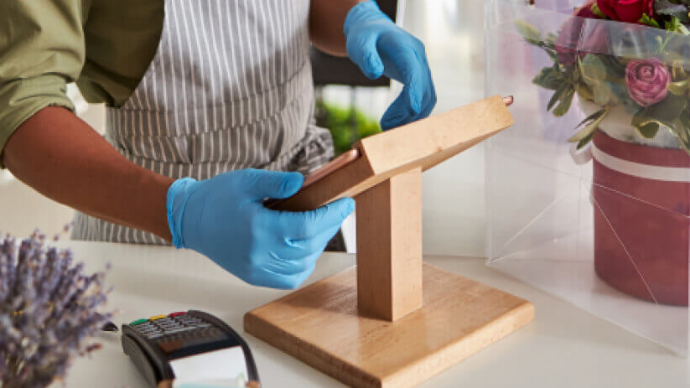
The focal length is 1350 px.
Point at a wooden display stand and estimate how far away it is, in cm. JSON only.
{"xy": [389, 273], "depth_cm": 135.2}
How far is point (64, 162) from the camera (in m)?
1.460
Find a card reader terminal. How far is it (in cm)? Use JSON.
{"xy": [185, 345], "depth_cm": 126.6}
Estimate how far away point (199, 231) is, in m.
1.383
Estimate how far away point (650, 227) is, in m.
1.360
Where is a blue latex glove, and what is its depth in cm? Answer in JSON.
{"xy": [251, 226], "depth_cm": 133.3}
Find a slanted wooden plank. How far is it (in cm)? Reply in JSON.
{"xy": [406, 150], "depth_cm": 125.6}
